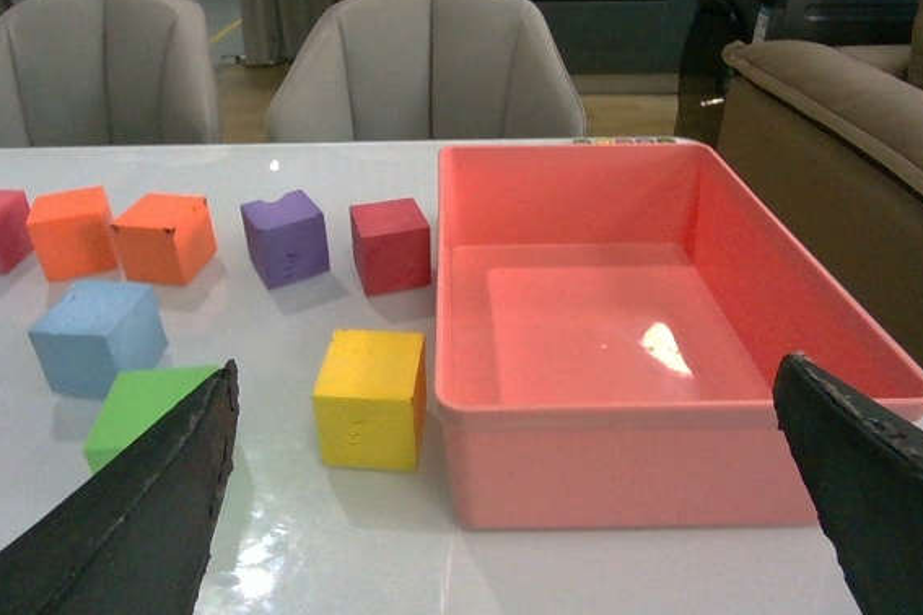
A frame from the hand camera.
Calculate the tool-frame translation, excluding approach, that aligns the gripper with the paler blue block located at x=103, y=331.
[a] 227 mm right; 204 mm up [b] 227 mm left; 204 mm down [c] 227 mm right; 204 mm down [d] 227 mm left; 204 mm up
[b]
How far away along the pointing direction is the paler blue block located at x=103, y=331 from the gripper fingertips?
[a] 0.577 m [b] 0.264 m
[b]
